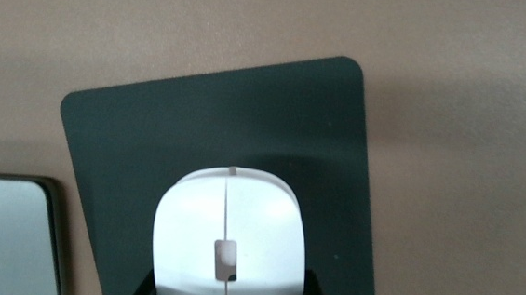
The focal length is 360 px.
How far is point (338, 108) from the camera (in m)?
0.185
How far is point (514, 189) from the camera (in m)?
0.185
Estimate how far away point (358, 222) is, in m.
0.197
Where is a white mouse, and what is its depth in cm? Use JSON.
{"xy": [229, 245], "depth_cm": 13.3}
